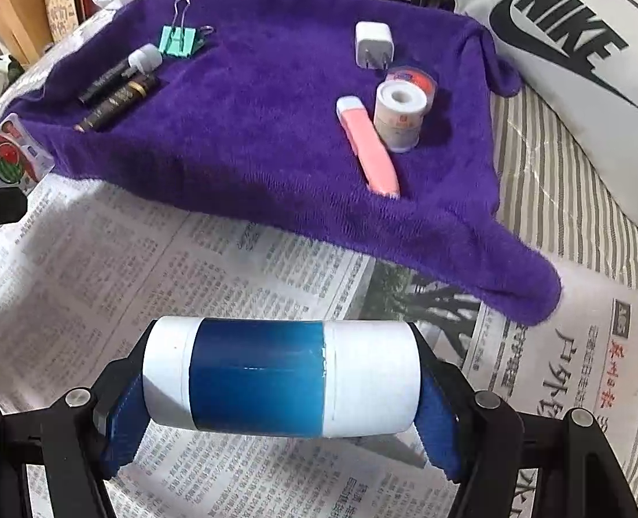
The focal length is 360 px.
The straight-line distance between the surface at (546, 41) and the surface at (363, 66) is 14 cm.
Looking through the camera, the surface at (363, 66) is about 23 cm away.
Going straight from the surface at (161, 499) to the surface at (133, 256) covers 13 cm.
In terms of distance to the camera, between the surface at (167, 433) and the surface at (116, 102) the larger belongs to the surface at (116, 102).
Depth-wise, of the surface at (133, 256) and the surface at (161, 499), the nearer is the surface at (161, 499).
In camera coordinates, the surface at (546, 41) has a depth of 18 cm.
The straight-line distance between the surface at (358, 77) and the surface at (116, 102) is 18 cm.
